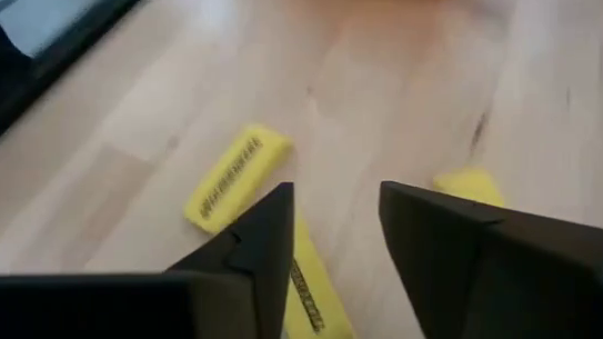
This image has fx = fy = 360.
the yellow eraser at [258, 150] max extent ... 5.3 cm.
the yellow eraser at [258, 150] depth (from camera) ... 16.7 cm.
